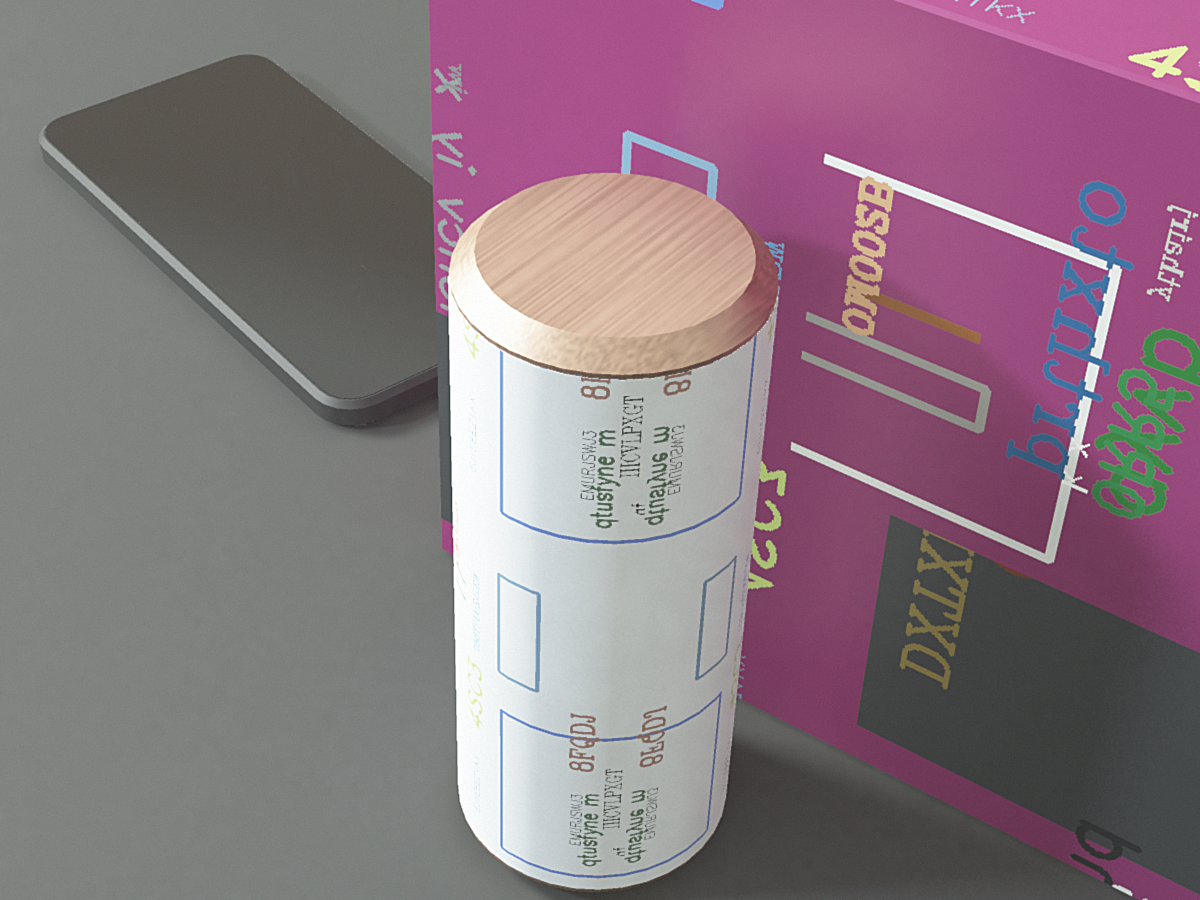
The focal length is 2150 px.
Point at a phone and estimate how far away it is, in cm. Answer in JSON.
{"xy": [272, 226], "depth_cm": 56.3}
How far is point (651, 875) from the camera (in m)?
0.409
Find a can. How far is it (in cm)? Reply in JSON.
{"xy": [603, 519], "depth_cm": 34.5}
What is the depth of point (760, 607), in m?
0.432
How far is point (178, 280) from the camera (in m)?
0.551
